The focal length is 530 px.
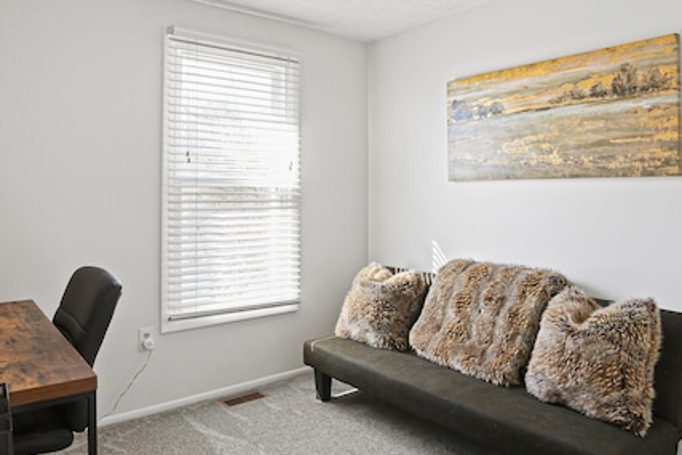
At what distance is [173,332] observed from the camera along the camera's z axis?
125 inches

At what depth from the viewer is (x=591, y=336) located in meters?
2.40

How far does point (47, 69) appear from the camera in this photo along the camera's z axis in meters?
2.68

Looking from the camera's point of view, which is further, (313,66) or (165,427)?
(313,66)

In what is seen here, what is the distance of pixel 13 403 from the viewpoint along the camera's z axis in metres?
1.43

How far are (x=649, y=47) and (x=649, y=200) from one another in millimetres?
746

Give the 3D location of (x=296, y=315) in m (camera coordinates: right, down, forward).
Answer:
(-0.33, 0.62, 3.80)

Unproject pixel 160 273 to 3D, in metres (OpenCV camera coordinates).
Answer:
(-1.08, 0.27, 3.11)

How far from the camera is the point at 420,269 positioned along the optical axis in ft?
12.5

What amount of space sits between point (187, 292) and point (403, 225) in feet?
5.33

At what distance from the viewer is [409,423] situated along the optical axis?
10.1 ft

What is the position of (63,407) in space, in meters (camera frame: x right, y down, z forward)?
(-1.02, 0.66, 1.92)

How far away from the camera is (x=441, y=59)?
3.62m

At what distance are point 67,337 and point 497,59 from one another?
2.82 m

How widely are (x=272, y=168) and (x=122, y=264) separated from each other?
117 centimetres

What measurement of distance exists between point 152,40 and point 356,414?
2.52m

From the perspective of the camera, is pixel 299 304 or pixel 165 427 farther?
pixel 299 304

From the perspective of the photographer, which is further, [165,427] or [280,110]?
[280,110]

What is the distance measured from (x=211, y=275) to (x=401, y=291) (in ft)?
3.92

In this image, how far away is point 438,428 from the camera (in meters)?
3.03

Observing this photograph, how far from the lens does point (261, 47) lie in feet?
11.4
